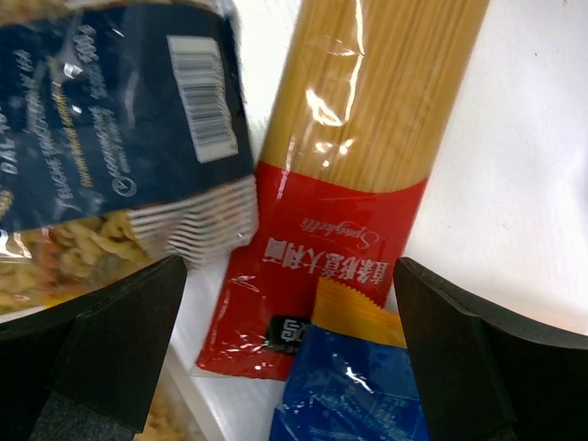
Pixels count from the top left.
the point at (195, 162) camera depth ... 12.7 cm
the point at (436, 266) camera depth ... 20.3 cm
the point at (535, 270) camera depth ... 21.0 cm
